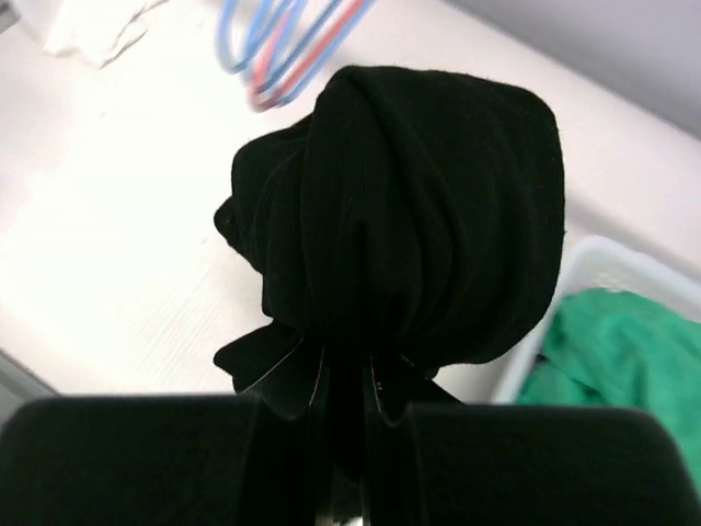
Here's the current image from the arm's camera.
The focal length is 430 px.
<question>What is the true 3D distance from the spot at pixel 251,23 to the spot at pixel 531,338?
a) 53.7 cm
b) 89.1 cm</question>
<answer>a</answer>
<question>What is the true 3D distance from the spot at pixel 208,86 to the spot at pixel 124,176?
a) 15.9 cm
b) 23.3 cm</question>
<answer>a</answer>
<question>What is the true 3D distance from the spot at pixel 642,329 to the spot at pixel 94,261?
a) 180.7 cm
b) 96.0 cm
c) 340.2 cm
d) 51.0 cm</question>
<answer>d</answer>
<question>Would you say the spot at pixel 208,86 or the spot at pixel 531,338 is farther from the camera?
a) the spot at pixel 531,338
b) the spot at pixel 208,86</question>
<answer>b</answer>
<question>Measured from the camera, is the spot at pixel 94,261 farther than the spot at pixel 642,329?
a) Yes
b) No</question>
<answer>a</answer>
